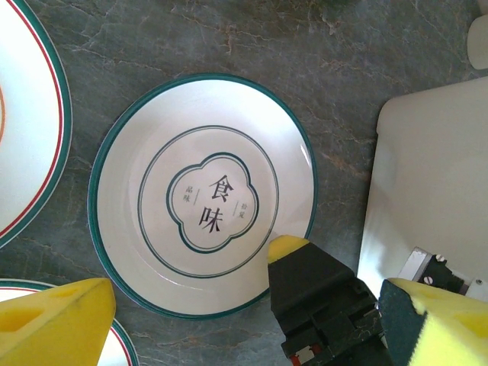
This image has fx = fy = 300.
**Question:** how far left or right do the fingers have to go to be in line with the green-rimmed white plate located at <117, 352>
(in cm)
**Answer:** Left by 8.3 centimetres.

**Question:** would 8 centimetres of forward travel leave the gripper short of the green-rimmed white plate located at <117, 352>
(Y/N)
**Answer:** N.

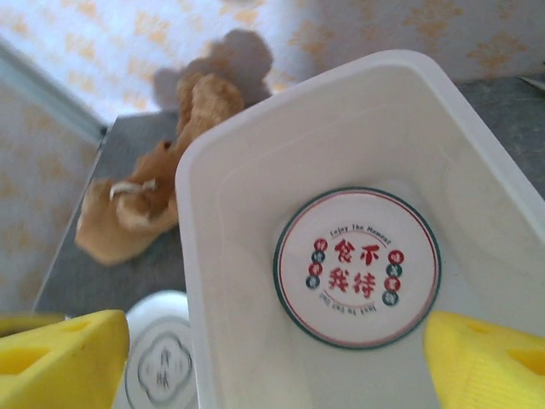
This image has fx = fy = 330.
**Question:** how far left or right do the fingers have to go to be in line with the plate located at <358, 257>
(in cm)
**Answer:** Right by 9.3 centimetres.

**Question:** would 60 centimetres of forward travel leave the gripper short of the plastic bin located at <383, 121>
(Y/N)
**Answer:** N.

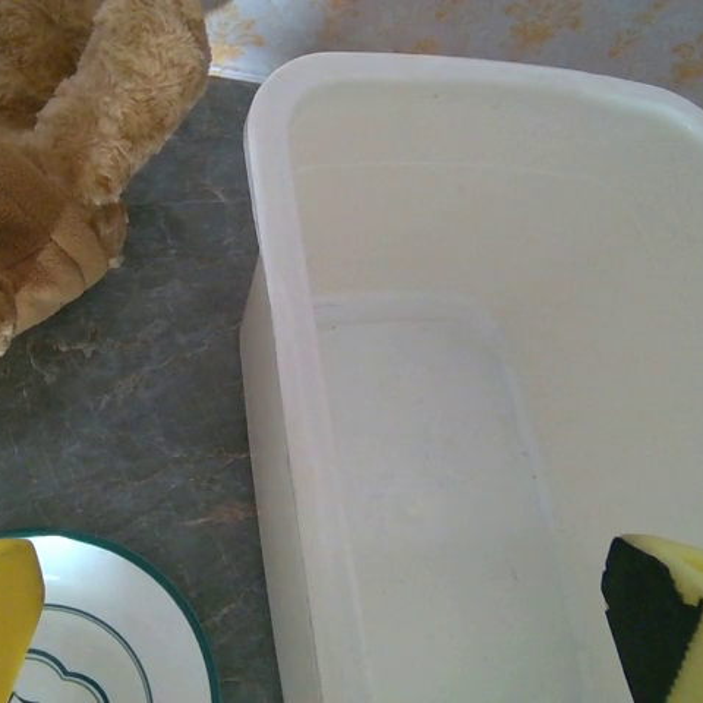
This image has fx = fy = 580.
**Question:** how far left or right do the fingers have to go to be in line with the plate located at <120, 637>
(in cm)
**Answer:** Left by 9.7 centimetres.

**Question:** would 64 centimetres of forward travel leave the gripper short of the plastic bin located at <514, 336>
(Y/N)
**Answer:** N.

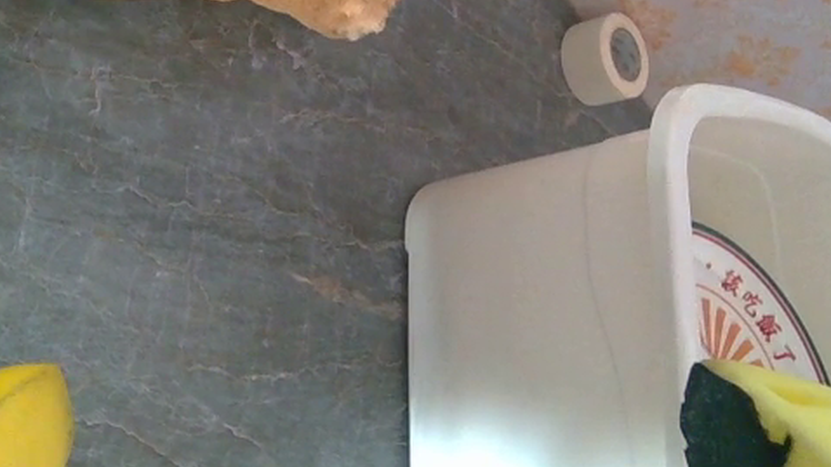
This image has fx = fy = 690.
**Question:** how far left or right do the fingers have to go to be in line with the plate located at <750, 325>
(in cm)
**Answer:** Right by 23.6 centimetres.

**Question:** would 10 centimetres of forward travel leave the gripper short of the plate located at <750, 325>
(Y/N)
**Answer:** Y.

